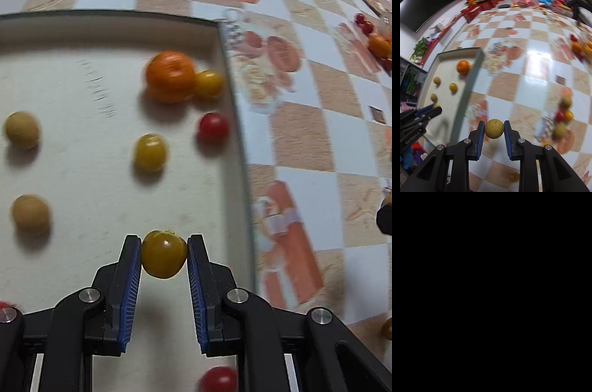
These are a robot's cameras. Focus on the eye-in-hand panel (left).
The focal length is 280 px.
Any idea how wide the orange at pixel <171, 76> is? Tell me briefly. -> About 3.7 centimeters.
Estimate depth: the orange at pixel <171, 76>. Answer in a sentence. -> It's 17.9 centimeters away.
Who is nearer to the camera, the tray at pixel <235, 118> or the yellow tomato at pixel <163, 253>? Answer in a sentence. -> The nearer one is the yellow tomato.
